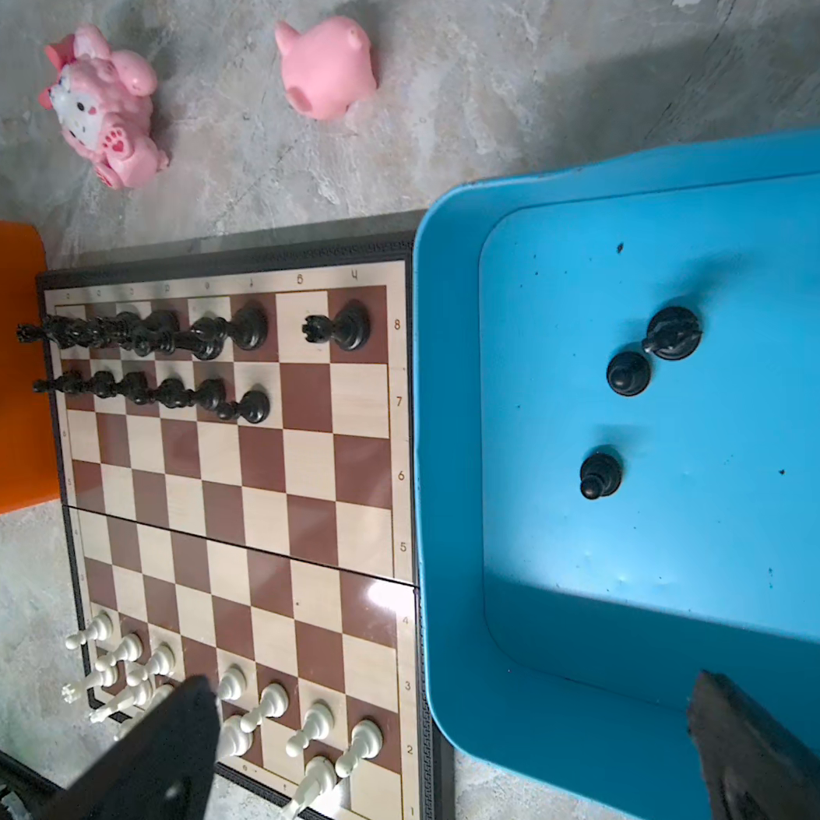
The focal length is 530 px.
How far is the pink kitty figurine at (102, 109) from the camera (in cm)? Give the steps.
Physical size ≈ 5.7 cm
Opposite edges: (64, 136), (155, 74)
Apparent size = √((155 - 64)² + (136 - 74)²) = 110 px
Depth = focal length · physical size / apparent size = 530 · 5.7 / 110 = 27.5 cm
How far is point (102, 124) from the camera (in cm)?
26.6
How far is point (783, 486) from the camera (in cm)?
18.0
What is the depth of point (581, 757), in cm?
18.0
